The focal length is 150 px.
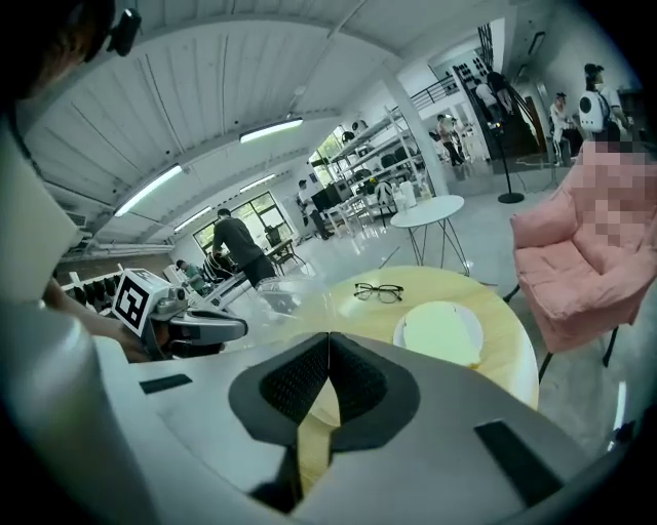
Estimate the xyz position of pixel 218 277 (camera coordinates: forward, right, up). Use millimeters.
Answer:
(1769, -1457, -262)

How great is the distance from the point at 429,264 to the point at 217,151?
352.5cm

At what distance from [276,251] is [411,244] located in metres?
2.467

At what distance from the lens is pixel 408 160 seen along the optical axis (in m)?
2.206

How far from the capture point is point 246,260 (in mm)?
1462

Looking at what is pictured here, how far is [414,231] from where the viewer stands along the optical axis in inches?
86.20

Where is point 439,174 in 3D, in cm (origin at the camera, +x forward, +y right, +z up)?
(228.0, 201.0, 150.8)

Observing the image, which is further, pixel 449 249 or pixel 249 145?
pixel 249 145

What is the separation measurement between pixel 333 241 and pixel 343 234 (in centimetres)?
34.6

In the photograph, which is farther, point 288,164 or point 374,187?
point 288,164

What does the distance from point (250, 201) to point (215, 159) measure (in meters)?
1.919

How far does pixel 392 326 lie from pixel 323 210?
360.9 centimetres

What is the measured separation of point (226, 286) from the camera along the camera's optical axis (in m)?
1.666

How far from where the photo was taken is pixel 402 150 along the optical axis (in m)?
2.278

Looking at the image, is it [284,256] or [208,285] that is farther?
[284,256]

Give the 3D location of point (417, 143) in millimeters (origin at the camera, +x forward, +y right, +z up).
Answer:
(2228, 1602, 2092)

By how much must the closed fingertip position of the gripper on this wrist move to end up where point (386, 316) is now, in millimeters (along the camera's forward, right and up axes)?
(224, 137, -82)

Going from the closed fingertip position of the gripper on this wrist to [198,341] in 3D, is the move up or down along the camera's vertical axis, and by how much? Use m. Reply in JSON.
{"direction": "down", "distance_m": 0.045}

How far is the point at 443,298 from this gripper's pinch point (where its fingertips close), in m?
0.310

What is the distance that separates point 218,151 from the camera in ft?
6.572

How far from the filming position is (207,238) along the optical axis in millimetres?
4170

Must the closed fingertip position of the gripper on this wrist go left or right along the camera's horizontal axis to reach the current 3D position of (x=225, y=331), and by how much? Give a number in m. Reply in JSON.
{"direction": "left", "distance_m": 0.121}

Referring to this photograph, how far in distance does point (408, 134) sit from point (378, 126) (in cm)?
58.6

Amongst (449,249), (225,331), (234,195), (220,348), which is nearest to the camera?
(225,331)

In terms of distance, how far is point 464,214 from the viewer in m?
1.836

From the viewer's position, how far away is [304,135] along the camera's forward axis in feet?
11.753

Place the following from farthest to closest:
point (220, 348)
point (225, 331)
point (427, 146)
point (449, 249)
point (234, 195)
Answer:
point (234, 195) > point (427, 146) > point (449, 249) > point (220, 348) > point (225, 331)
